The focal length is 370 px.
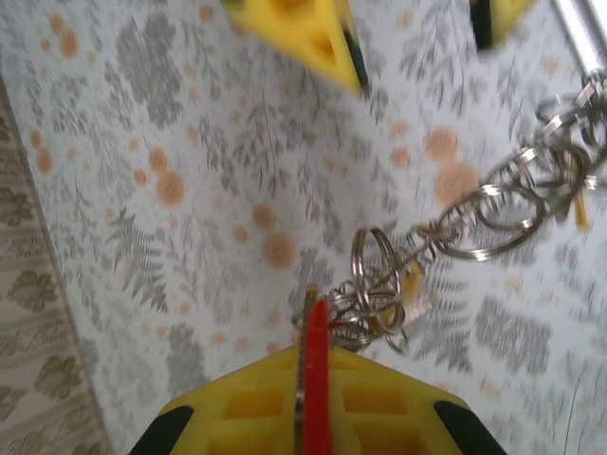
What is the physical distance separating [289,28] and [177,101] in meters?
0.413

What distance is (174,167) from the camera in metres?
0.467

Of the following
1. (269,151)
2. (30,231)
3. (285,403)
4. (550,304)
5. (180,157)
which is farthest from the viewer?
(30,231)

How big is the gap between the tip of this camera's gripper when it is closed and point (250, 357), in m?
0.373

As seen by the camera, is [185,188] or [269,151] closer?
[269,151]

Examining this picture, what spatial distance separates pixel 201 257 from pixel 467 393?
0.326m

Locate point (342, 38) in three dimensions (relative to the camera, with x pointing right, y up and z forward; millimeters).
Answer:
(9, 46, 89)

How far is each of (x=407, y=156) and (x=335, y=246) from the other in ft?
0.375

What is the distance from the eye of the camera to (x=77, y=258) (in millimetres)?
562

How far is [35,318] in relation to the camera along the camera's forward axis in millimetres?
570

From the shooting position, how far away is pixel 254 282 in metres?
0.429

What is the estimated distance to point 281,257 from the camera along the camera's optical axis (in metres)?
0.412

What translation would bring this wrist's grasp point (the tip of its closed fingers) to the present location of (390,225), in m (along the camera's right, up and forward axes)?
(0.079, 0.037, 0.264)

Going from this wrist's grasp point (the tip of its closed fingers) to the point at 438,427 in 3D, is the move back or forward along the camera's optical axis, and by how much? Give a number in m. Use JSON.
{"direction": "back", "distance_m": 0.038}

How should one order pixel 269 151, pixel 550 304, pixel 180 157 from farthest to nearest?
1. pixel 180 157
2. pixel 269 151
3. pixel 550 304

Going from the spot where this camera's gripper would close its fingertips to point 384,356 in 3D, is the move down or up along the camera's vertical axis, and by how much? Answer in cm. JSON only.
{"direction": "down", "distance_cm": 9.5}

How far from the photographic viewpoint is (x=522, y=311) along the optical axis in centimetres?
31.6

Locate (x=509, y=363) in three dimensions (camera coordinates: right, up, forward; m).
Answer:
(0.179, -0.120, 0.323)

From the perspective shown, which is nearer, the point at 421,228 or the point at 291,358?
the point at 291,358

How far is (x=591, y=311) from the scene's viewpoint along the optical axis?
0.295 meters

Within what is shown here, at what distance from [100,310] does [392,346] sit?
0.435m

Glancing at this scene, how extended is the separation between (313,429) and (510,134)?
324mm

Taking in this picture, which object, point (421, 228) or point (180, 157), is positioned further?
point (180, 157)

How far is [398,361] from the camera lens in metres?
0.365

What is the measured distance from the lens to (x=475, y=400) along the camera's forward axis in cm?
33.7

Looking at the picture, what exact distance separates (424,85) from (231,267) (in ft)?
0.934

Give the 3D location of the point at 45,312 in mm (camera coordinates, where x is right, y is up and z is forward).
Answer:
(-416, -135, 584)
